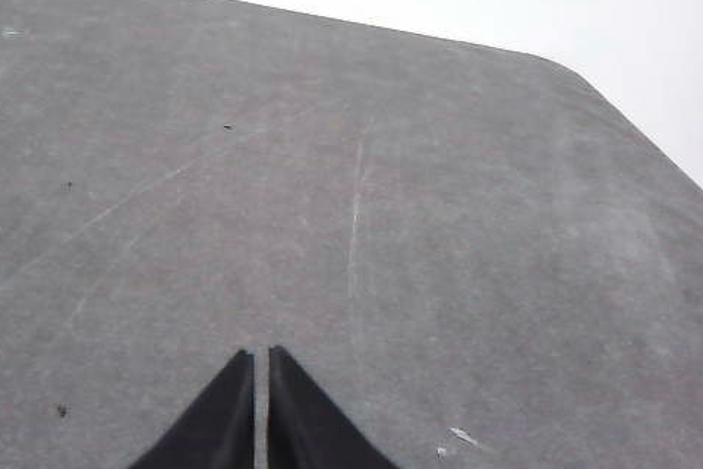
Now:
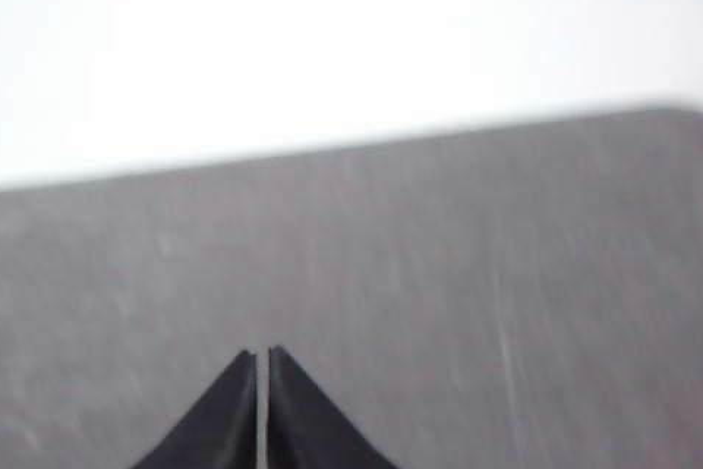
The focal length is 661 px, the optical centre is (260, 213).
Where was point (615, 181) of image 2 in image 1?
[488, 101]
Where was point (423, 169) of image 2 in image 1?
[312, 44]
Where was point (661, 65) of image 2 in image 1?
[551, 14]
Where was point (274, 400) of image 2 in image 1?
on the gripper
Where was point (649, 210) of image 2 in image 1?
[512, 132]
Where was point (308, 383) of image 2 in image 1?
on the gripper
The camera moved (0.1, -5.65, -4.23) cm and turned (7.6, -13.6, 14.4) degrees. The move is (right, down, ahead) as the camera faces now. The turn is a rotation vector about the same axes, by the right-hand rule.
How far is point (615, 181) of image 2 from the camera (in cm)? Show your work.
Same point in image 1: (488, 101)
Lens distortion: small
Without the rotation = (488, 101) rotated by (-7.6, 13.6, -14.4) degrees = (645, 103)
Disparity in y = 103 - 181 = -78 px
Pixels from centre = 103 - 213 = -110 px
Depth = (focal length × move down - pixels from centre × move ahead) / disparity = (661 × (-5.65) - (-110) × (-4.23)) / (-78) = (-3734.65 - 465.3) / (-78) = -4199.95 / (-78) = 53.8 cm
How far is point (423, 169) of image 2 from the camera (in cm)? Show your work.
Same point in image 1: (312, 44)
Lens distortion: small
Without the rotation = (312, 44) rotated by (-7.6, 13.6, -14.4) degrees = (437, 102)
Disparity in y = 102 - 169 = -67 px
Pixels from centre = 102 - 213 = -111 px
Depth = (focal length × move down - pixels from centre × move ahead) / disparity = (661 × (-5.65) - (-111) × (-4.23)) / (-67) = (-3734.65 - 469.53) / (-67) = -4204.18 / (-67) = 62.7 cm
